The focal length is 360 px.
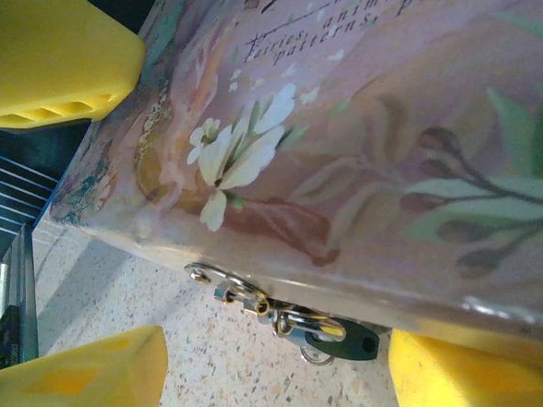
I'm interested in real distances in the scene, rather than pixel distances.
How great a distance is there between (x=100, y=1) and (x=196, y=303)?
1.818ft

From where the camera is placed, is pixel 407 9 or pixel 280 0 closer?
pixel 407 9

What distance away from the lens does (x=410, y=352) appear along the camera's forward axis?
0.080 m

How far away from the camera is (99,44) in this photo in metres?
0.105

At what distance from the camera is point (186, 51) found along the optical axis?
121 mm

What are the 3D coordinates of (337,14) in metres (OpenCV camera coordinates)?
(0.013, -0.038, 0.072)

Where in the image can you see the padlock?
[349,342]

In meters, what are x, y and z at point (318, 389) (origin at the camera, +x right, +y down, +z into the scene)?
(0.017, 0.069, 0.133)

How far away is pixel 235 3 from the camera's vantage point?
0.109 metres

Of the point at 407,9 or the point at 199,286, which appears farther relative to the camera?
the point at 199,286

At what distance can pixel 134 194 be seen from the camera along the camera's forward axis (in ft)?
0.348

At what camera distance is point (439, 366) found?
68 millimetres

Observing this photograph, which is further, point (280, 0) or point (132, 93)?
point (132, 93)

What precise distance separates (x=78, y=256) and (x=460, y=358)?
37.7cm

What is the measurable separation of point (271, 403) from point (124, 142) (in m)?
0.115

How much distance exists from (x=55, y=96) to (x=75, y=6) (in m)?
0.027

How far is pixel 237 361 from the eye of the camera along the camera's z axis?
0.540 ft

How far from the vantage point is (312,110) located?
0.066 meters
